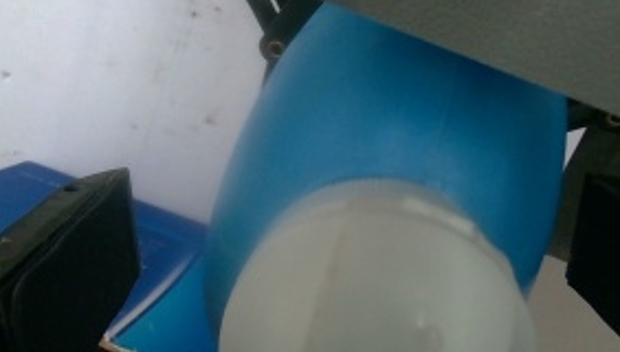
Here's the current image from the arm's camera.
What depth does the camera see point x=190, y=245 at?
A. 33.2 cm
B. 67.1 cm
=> A
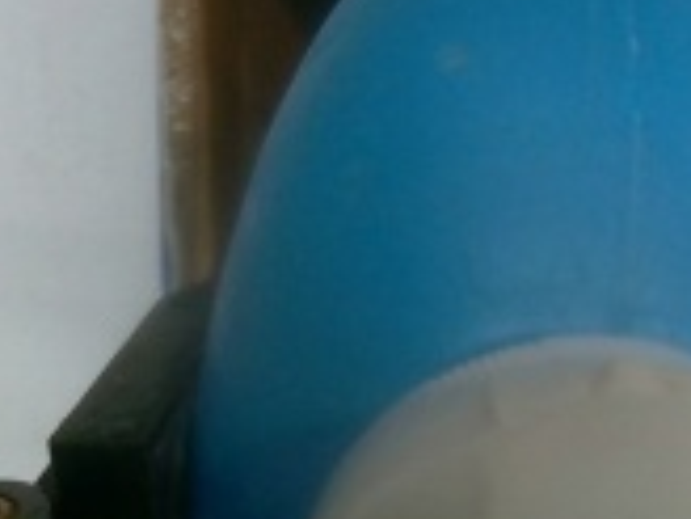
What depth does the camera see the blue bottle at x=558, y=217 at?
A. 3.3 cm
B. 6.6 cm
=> B
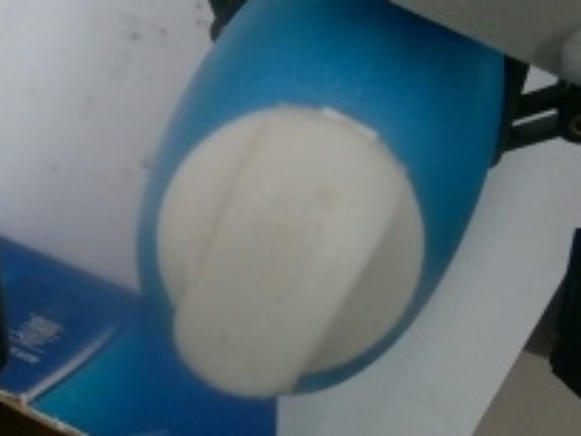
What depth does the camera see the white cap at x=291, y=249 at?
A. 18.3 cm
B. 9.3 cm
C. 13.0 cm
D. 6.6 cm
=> D
